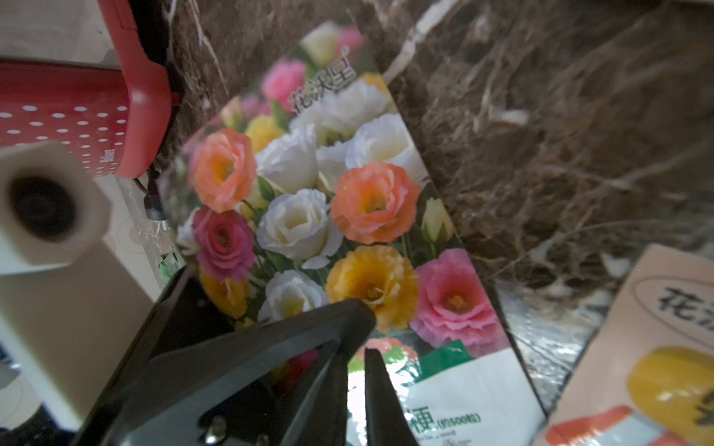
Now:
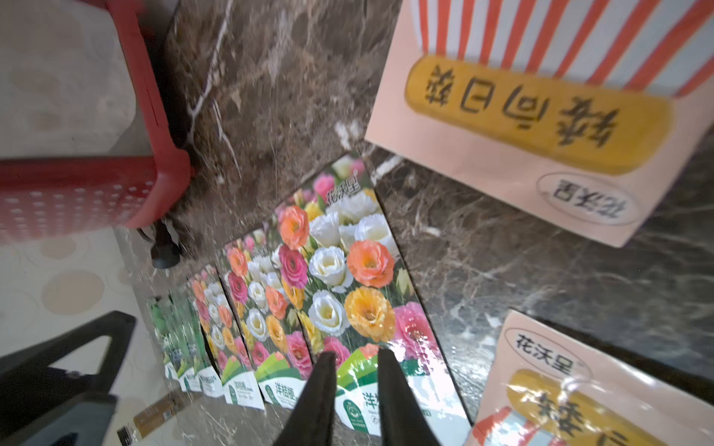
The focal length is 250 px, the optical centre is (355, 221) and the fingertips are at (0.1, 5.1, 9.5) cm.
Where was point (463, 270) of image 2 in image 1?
[567, 180]
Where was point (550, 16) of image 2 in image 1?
out of view
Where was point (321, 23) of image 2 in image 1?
out of view
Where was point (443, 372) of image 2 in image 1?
[502, 349]
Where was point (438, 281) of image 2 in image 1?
[513, 205]
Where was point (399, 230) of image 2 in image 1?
[451, 128]
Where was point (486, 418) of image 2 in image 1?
[576, 419]
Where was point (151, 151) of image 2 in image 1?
[118, 63]
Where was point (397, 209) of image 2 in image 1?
[449, 90]
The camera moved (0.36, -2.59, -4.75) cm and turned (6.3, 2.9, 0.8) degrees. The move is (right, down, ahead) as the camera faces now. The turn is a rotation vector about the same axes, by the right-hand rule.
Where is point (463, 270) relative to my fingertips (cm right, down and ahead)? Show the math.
In image 1: (567, 180)
Lens distortion: small
With the camera's turn undone = (567, 180) rotated by (-6.3, -2.9, -0.8) degrees = (543, 206)
Disparity in x = 543 - 463 = 80 px
Pixels from centre = 543 - 355 = 188 px
Depth = (focal length * move right - pixels from centre * move ahead) / disparity = (250 * 0.36 - 188 * (-4.75)) / 80 = (90 - (-893)) / 80 = 983 / 80 = 12.3 cm
Right of the camera = (x - centre x) * depth / focal length = (463 - 355) * 12.3 / 250 = 5.3 cm
Down from the camera = (y - centre y) * depth / focal length = (270 - 221) * 12.3 / 250 = 2.4 cm
Offset = (right, down, depth) - fingertips = (5.3, 2.4, 12.3) - (0.1, 5.1, 9.5) = (5.2, -2.7, 2.8) cm
Between the fingers? no
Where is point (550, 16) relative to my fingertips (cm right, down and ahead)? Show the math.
In image 1: out of view, so can't triangulate
Depth by eye ≈ 8.5 cm
Right of the camera ≈ 6.6 cm
Down from the camera ≈ -6.5 cm
Offset = (right, down, depth) - fingertips = (6.6, -6.5, 8.5) - (0.1, 5.1, 9.5) = (6.5, -11.6, -1.0) cm
Between the fingers? no
